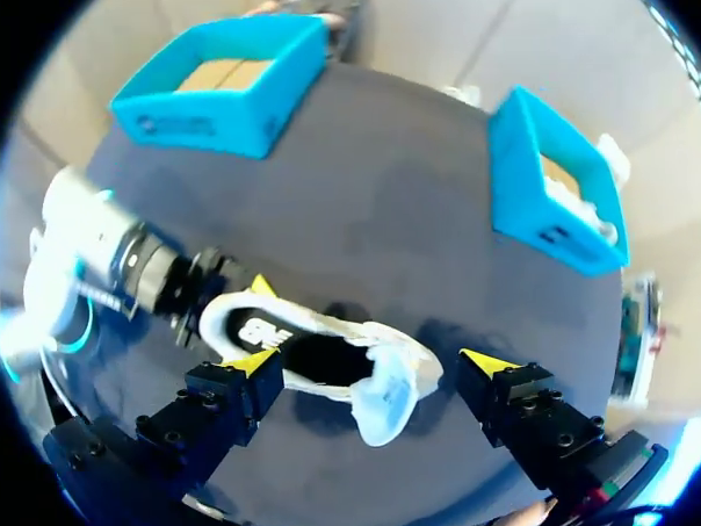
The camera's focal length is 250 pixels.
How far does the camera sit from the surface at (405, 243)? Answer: 0.355 metres
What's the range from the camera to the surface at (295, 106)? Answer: 0.386 metres
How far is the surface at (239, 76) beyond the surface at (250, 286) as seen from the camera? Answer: 0.107 metres
